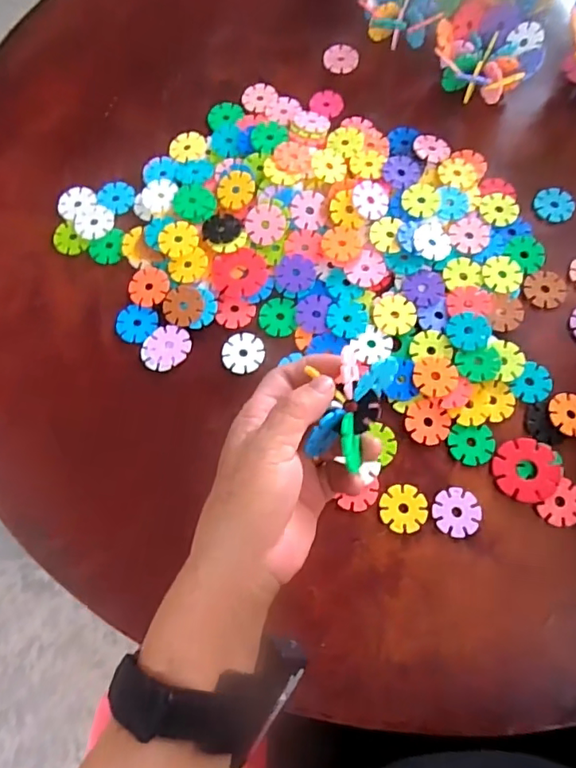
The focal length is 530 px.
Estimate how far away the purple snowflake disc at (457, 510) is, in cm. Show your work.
Edges: (457, 487), (457, 539)
Actual size ≈ 3.5 cm
Size in the image = 539 - 487 = 52 px
Distance = focal length * actual size / size in the image = 530 * 3.5 / 52 = 35.7 cm
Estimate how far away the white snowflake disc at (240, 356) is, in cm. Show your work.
Edges: (221, 353), (265, 353)
Actual size ≈ 3.4 cm
Size in the image = 265 - 221 = 44 px
Distance = focal length * actual size / size in the image = 530 * 3.4 / 44 = 41.0 cm
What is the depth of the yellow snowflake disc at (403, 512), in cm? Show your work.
Edges: (403, 484), (403, 534)
Actual size ≈ 3.4 cm
Size in the image = 534 - 484 = 50 px
Distance = focal length * actual size / size in the image = 530 * 3.4 / 50 = 36.0 cm
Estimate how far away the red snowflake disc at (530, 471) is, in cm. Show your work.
Edges: (490, 471), (562, 471)
Actual size ≈ 5.0 cm
Size in the image = 562 - 490 = 72 px
Distance = focal length * actual size / size in the image = 530 * 5.0 / 72 = 36.8 cm
